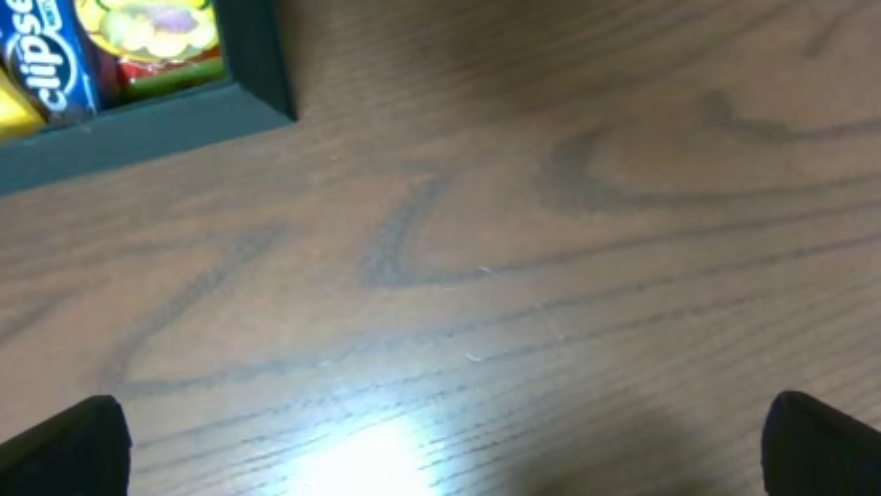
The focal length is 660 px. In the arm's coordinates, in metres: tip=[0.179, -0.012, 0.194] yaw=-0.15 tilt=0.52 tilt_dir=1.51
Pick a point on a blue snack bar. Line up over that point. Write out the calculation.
Blue snack bar: at (51, 61)
Spot straight below the gripper: (461, 323)
Gap right in the picture ≈ -0.167 m
Gap up in the picture ≈ 0.108 m
Picture right, in the arm's axes = (cos(yaw), sin(yaw)) = (cos(-0.15), sin(-0.15)) = (0.989, -0.149)
Picture up, in the arm's axes = (-sin(yaw), cos(yaw)) = (0.149, 0.989)
Move = gap right × picture right + gap up × picture up = -0.167 × (0.989, -0.149) + 0.108 × (0.149, 0.989) = (-0.149, 0.132) m
New position = tip + move = (0.179, -0.012) + (-0.149, 0.132) = (0.030, 0.120) m
Length of the move = √((-0.149)² + 0.132²) = 0.199 m
Lined up before the move (within 0.02 m)? 0.199 ≥ 0.02, so no
